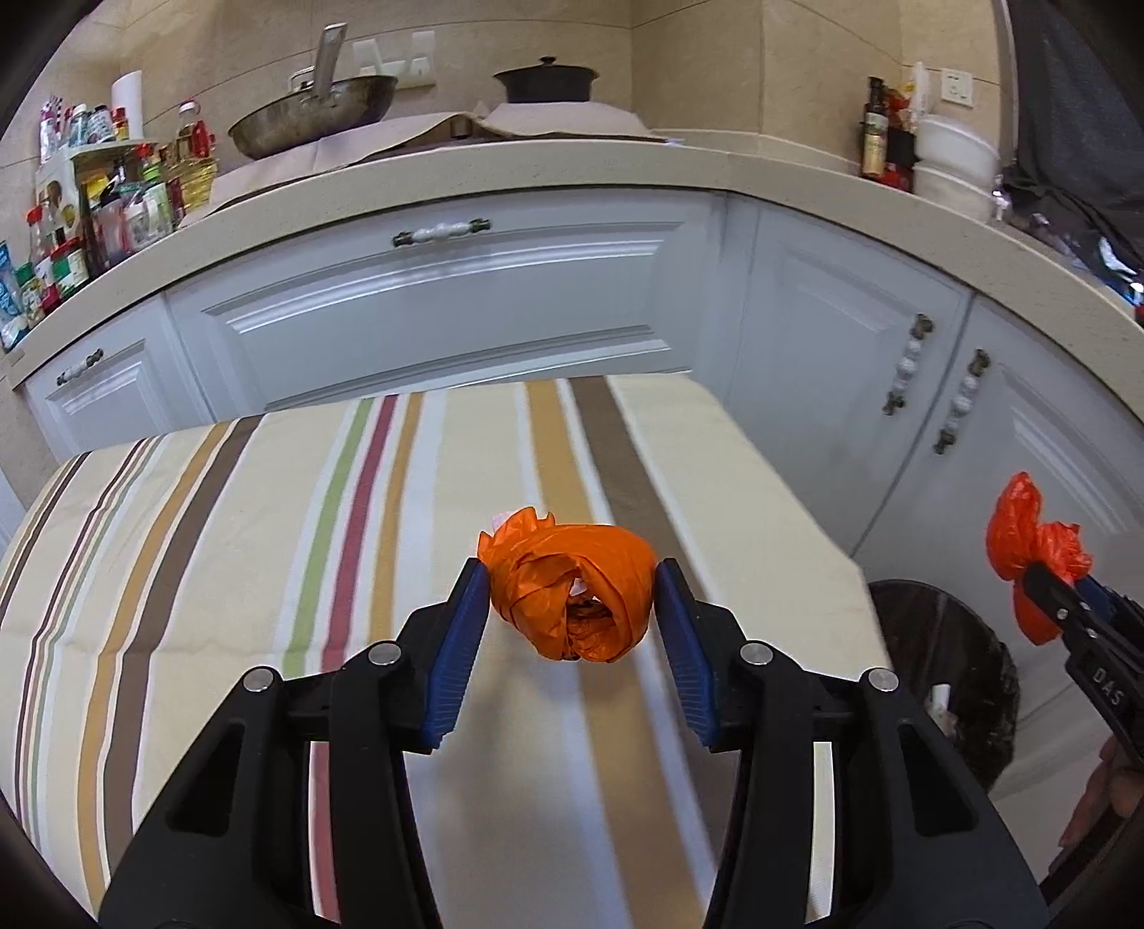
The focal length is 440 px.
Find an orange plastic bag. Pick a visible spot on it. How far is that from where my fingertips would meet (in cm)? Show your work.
Where the fingertips would meet: pixel (573, 577), depth ≈ 13.1 cm
Orange plastic bag: pixel (534, 559), depth ≈ 10.5 cm
Ahead = object depth - fingertip depth = 10.5 - 13.1 = -2.6 cm
Right of the fingertips ≈ -0.9 cm
Down from the fingertips ≈ -1.1 cm
Distance = √(ahead² + right² + down²) = √((-2.6)² + (-0.9)² + (-1.1)²) = 3.0 cm
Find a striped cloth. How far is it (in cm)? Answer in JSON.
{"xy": [510, 805], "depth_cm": 11.7}
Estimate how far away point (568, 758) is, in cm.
13.2
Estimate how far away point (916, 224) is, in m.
0.276
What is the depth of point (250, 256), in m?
0.382
